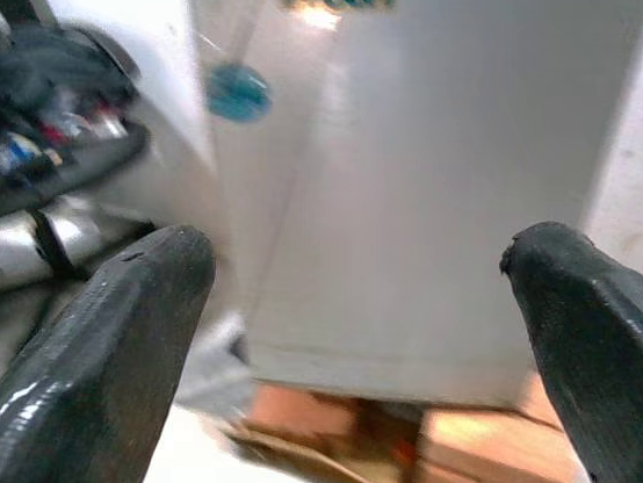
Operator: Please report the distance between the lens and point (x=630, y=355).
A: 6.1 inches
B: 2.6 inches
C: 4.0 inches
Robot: B
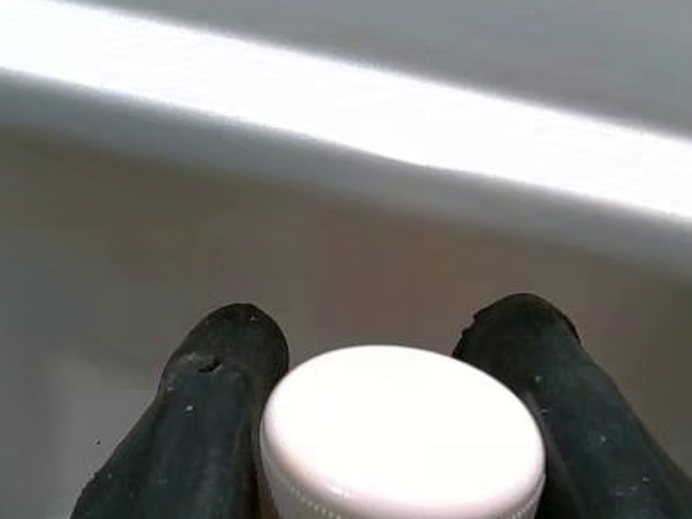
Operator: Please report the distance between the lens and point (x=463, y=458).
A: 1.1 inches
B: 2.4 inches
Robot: B
